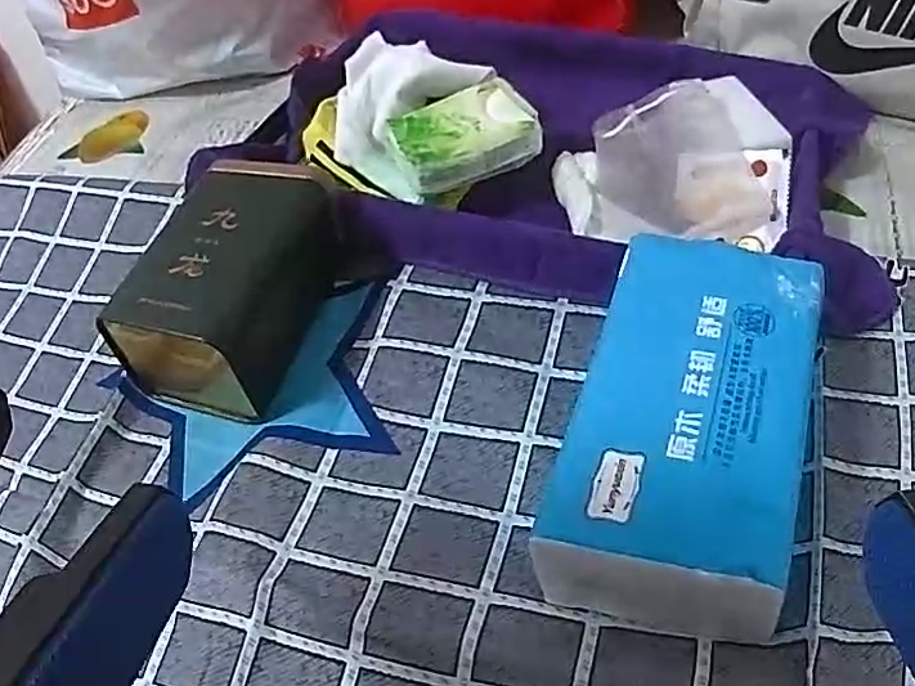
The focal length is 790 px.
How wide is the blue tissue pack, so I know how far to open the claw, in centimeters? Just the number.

8.6

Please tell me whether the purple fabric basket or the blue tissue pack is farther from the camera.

purple fabric basket

